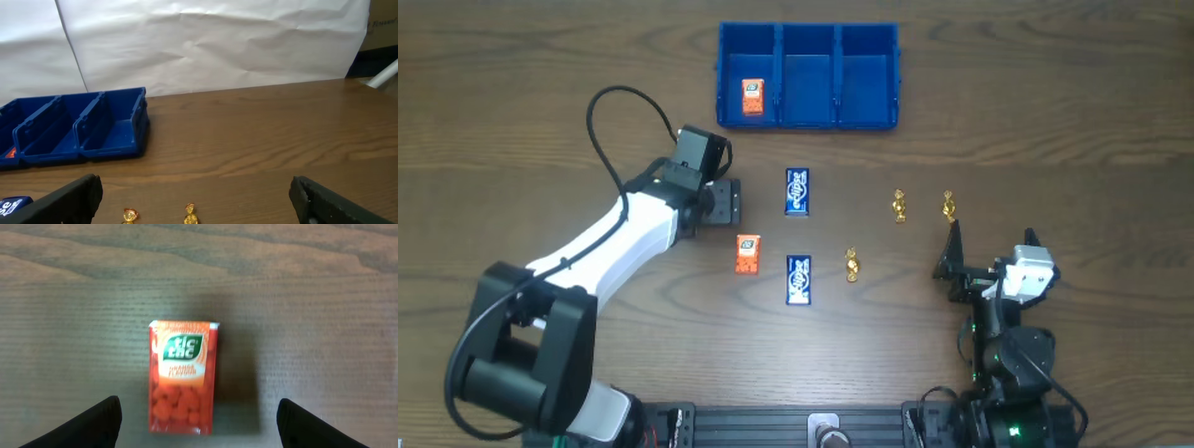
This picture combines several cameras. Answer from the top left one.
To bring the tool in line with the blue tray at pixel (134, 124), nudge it left.
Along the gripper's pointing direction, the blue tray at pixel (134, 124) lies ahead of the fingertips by 9.0in.
